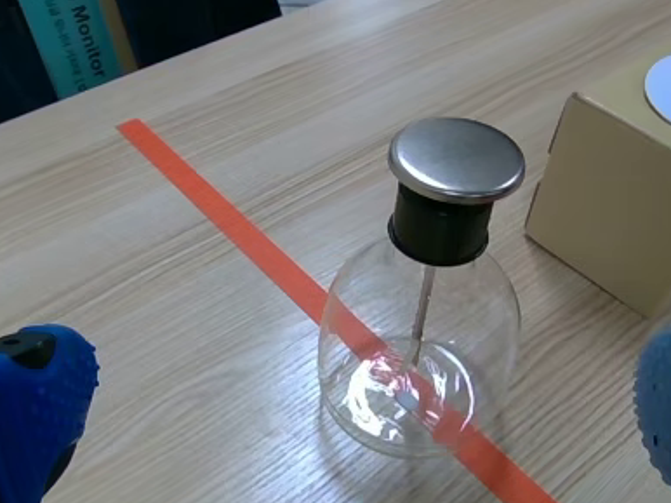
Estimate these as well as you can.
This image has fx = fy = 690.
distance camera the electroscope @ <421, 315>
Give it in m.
Seen from the camera, the electroscope @ <421, 315> lies at a depth of 0.279 m.
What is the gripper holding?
Nothing
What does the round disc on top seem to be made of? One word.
Metal
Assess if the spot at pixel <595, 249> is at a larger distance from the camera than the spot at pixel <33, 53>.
No.
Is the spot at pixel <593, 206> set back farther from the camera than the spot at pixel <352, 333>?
Yes.
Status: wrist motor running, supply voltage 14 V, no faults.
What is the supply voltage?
14 V
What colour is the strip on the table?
Orange-red
